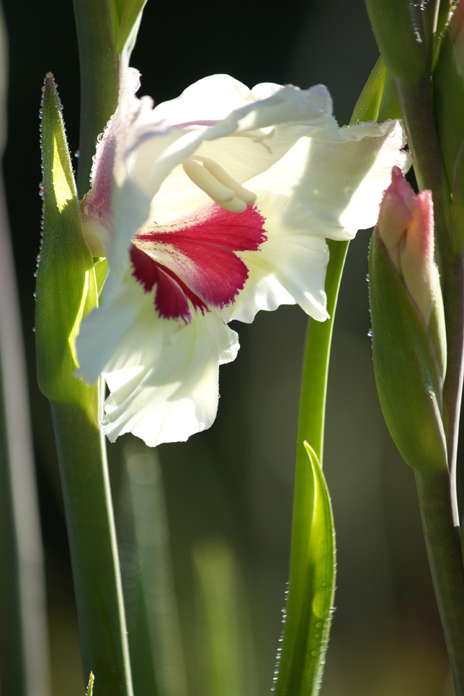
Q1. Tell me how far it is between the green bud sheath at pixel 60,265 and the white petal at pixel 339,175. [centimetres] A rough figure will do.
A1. 5 centimetres

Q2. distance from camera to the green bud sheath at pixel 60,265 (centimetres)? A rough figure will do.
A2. 14 centimetres

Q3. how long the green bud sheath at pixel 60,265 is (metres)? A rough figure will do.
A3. 0.05 metres

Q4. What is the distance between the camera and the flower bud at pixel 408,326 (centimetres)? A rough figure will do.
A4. 15 centimetres

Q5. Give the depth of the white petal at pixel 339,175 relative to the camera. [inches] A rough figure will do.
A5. 6 inches

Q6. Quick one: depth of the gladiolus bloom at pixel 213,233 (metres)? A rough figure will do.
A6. 0.16 metres

